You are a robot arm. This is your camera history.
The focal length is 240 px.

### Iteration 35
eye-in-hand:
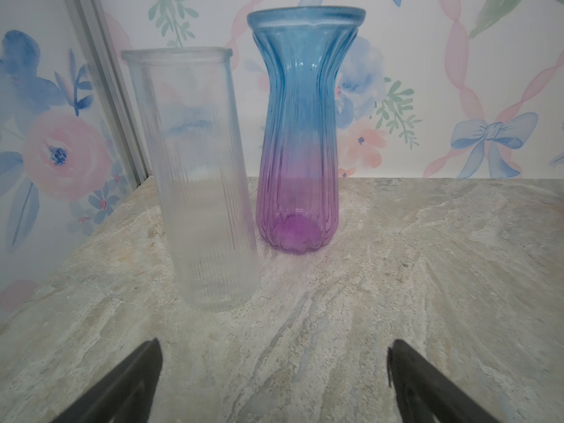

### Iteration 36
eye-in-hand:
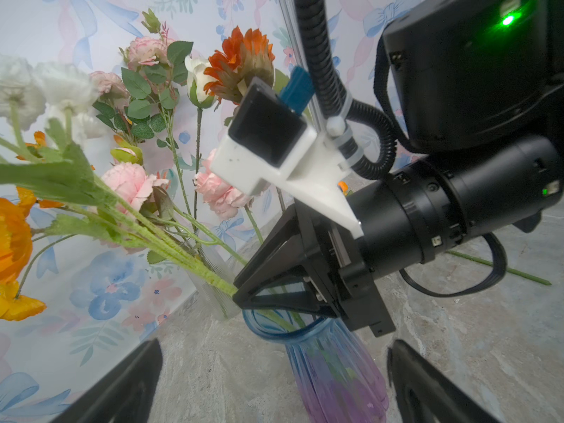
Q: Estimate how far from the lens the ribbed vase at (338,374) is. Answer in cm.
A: 23.7
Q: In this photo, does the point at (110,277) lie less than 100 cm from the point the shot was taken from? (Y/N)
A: Y
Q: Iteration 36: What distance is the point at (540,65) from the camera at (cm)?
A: 10.8
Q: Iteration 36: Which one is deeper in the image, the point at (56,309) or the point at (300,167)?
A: point at (56,309)
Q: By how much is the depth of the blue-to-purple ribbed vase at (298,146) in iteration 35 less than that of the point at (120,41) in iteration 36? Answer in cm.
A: 26.3
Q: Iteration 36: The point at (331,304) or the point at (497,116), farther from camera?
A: point at (331,304)
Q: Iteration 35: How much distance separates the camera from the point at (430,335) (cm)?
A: 21.6
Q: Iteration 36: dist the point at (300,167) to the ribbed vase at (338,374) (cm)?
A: 21.3
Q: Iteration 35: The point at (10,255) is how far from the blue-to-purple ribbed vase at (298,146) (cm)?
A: 35.6
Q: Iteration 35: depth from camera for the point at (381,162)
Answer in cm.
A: 49.2
